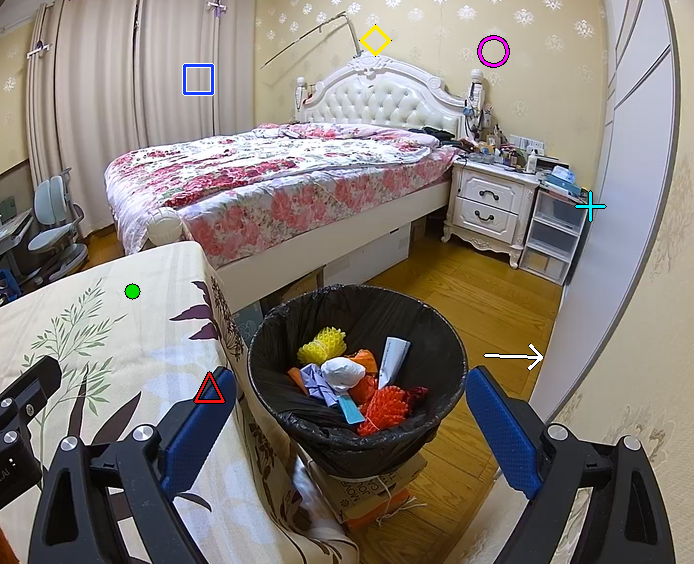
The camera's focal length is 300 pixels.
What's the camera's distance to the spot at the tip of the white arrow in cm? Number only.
104
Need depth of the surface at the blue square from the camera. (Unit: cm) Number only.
227
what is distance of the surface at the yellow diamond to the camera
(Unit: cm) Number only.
195
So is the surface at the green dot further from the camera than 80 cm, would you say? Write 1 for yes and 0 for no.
0
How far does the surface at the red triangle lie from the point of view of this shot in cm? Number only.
9
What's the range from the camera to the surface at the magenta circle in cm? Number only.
144
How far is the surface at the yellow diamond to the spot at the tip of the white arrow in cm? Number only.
261
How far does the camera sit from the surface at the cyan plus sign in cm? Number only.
137
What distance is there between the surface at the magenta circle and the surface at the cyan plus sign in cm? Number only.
124
